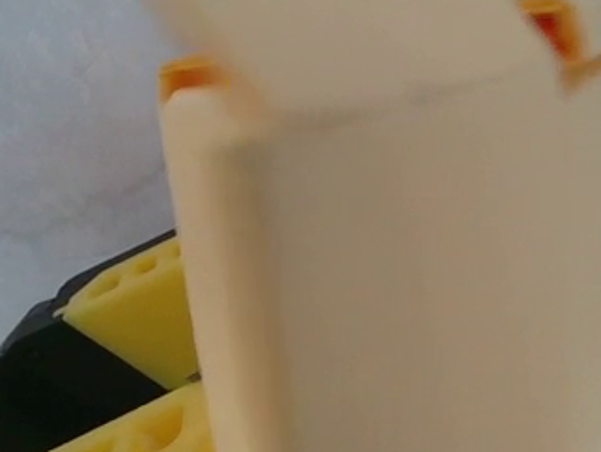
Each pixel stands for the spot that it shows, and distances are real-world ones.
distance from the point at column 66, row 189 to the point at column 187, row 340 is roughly 4 inches
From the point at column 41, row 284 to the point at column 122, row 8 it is 4 inches.
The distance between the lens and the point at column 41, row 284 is 10 inches.
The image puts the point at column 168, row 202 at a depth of 9 inches.
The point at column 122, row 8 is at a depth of 8 inches.
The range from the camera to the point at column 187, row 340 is 7 inches.
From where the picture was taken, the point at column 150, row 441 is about 5 inches away.
